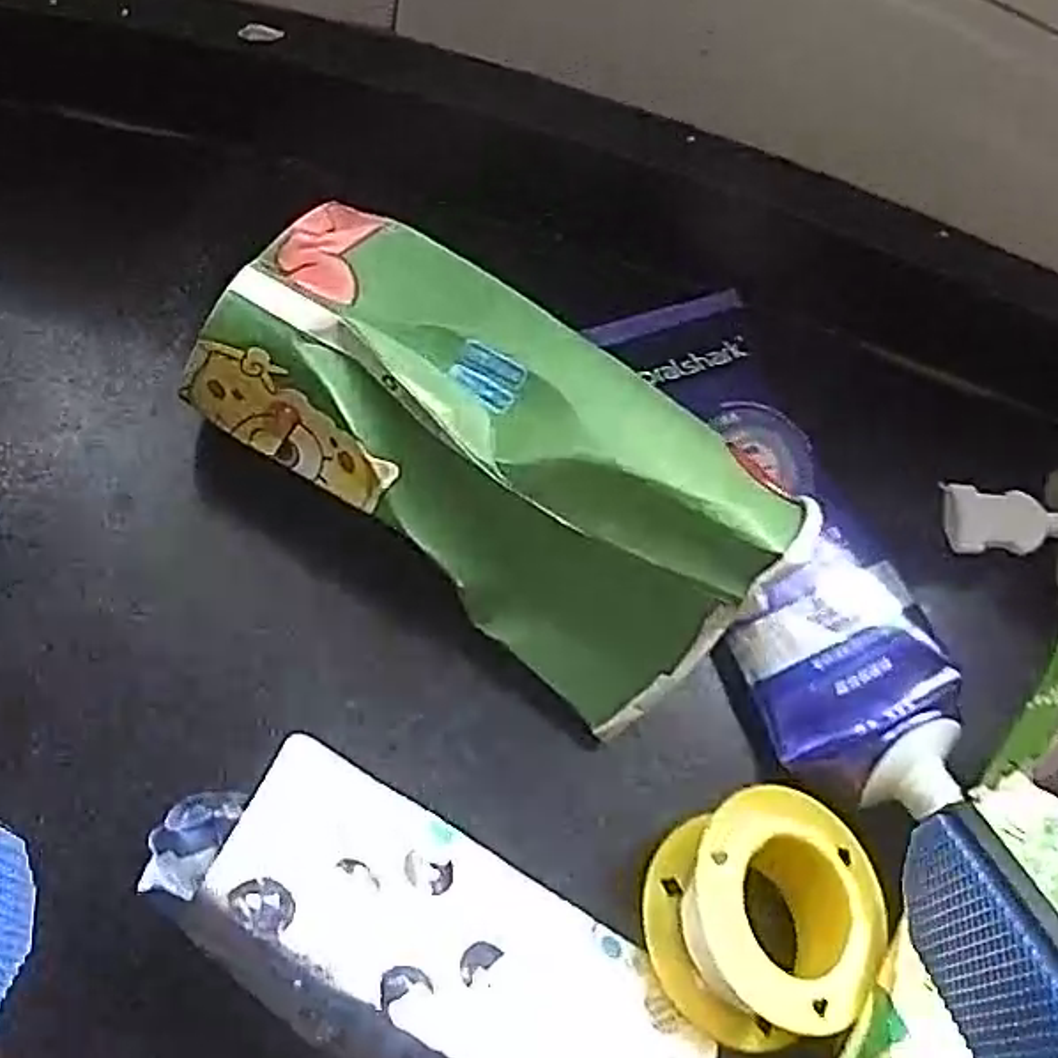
Q1. Turn the picture a full 360 degrees. Is the white blister pack now to the right or left of the blue tube?
A1. Left.

Q2. If a sideways scanning beam hits the white blister pack after the blue tube, is it travelling toward the right or left?
A2. Left.

